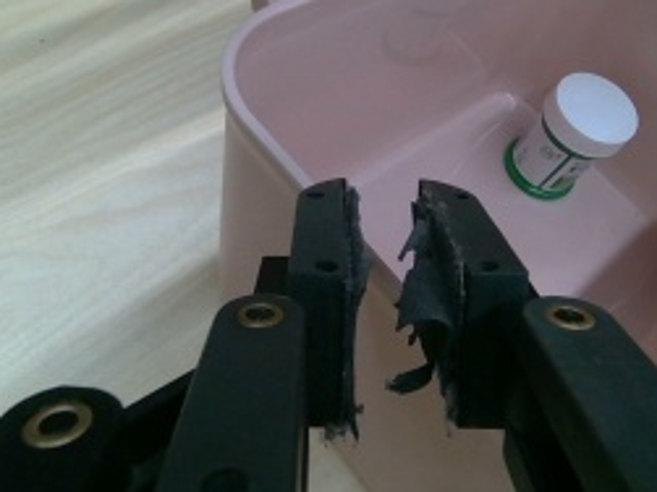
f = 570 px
the white-topped bottle tip-to-tip length - 65 mm
the white-topped bottle width - 30 mm
distance camera to the white-topped bottle - 249 mm
